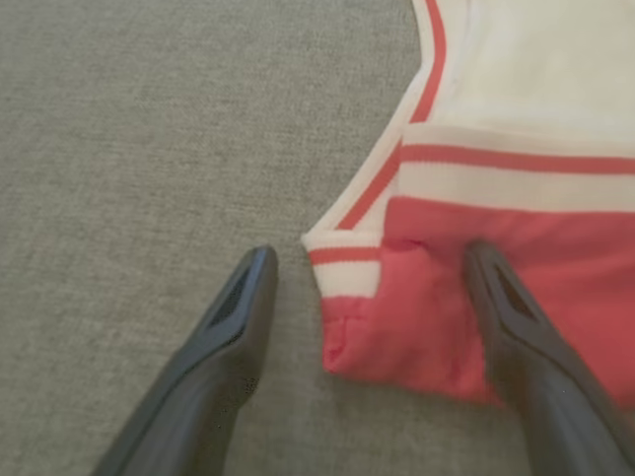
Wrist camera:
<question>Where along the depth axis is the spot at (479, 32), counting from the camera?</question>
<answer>5.2 inches, roughly.</answer>
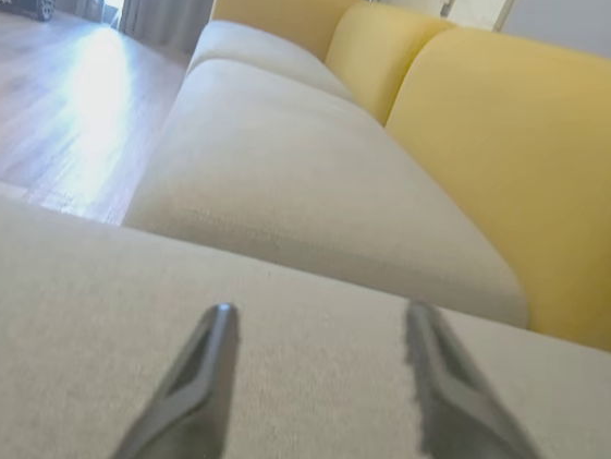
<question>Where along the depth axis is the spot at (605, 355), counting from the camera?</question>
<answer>21.7 inches, roughly.</answer>
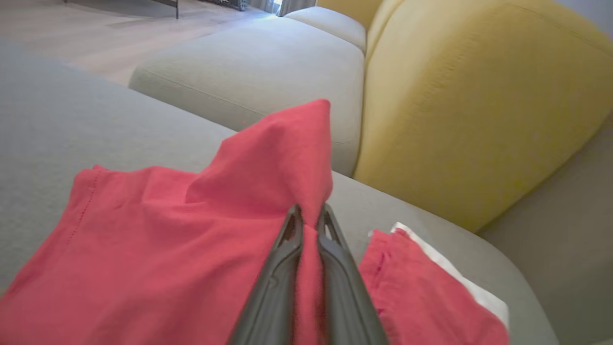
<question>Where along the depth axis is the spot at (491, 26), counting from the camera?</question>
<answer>12.6 inches, roughly.</answer>
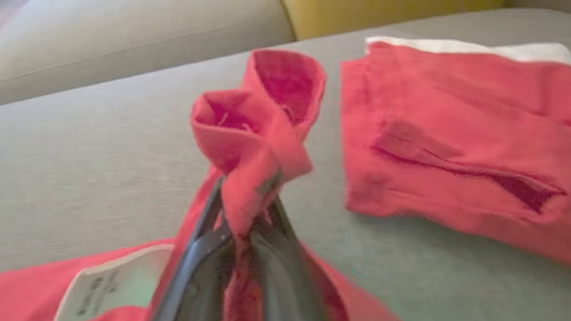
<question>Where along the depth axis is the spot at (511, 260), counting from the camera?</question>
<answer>7.5 inches, roughly.</answer>
